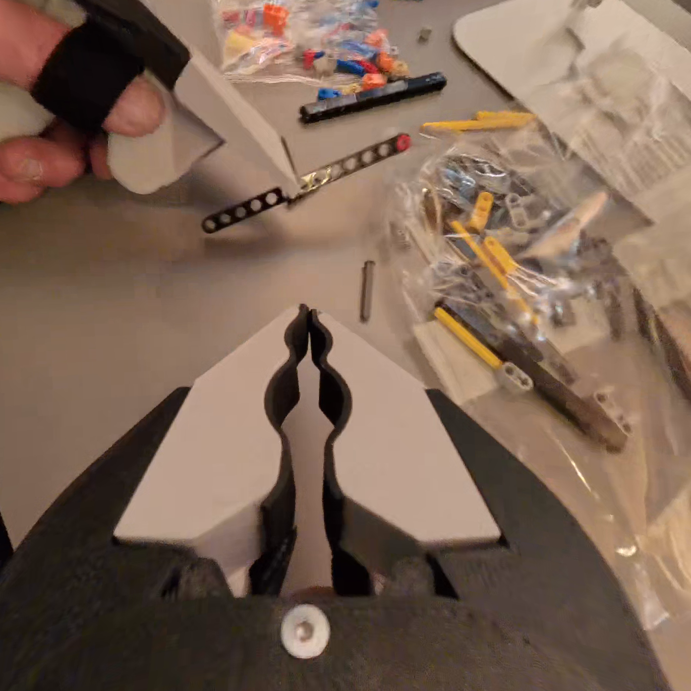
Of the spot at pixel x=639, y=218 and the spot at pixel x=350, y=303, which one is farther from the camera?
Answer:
The spot at pixel x=639, y=218.
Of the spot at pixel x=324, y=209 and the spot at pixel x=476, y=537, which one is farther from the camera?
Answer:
The spot at pixel x=324, y=209.
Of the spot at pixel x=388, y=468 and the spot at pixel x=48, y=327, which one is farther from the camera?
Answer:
The spot at pixel x=48, y=327.
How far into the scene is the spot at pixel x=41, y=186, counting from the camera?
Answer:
6.8 in.
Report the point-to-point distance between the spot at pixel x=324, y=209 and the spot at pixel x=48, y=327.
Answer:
5.7 in.
